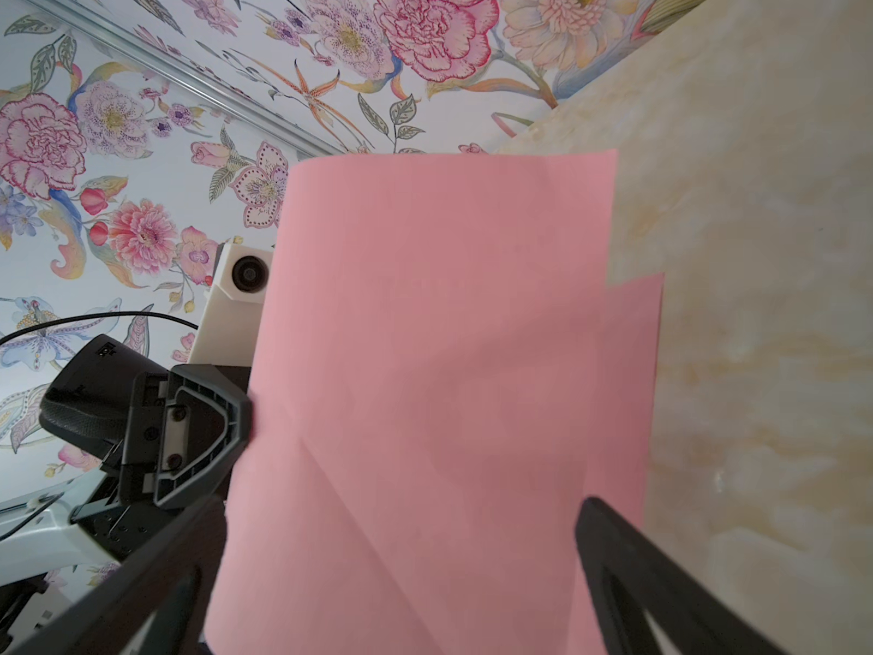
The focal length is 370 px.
Operator: Using the camera on my hand, how far up or down is the pink paper at pixel x=447, y=303 from where I point, in centimetres?
Robot: 3.7 cm up.
Operator: Left of the end effector or right of it, where's the pink paper at pixel x=447, y=303?
Robot: Right.
Operator: How far does the camera sit from the pink paper at pixel x=447, y=303, in centimetres?
Robot: 12.0 cm.
